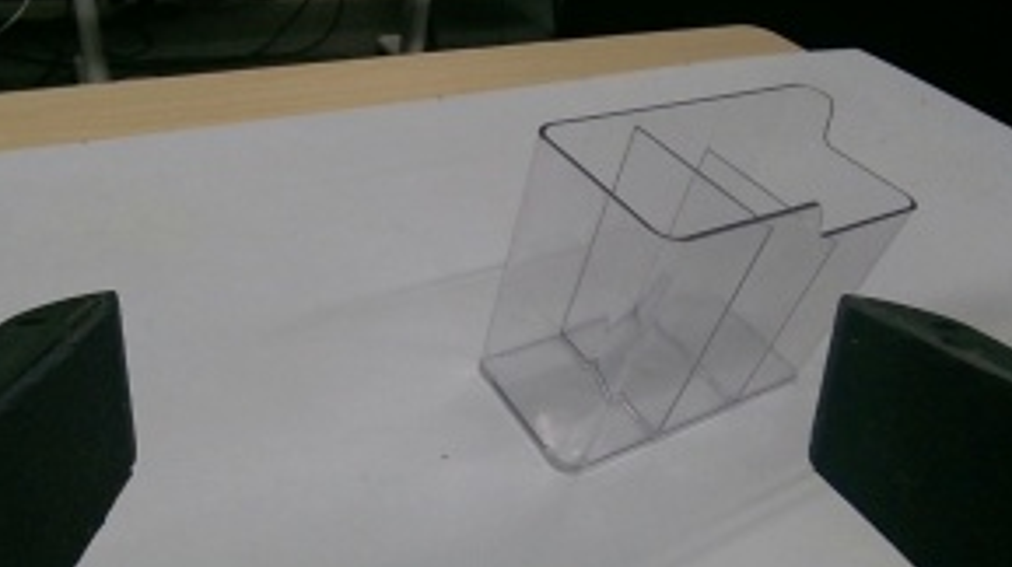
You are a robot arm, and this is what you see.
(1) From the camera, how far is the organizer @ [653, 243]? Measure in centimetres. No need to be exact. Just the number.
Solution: 20
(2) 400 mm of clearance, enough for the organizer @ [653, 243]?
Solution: Yes.
